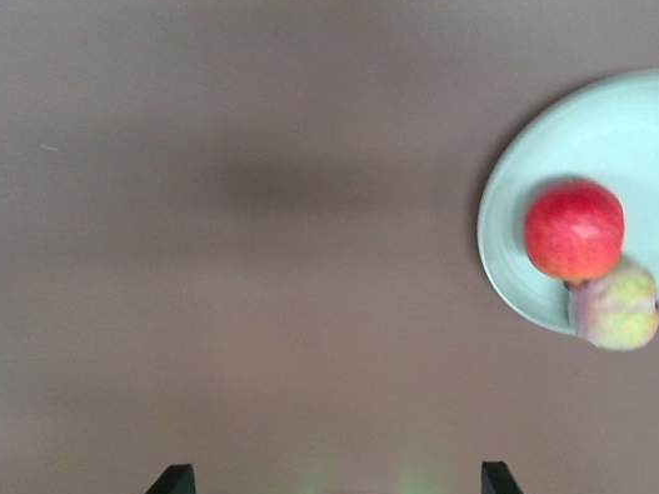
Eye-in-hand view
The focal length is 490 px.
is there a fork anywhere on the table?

no, there's no fork in view.

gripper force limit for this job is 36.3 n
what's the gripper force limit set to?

the gripper force limit is 36.3 n.

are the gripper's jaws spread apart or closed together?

spread apart

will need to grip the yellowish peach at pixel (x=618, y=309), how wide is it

2.8 inches

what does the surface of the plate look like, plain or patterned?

plain, no pattern

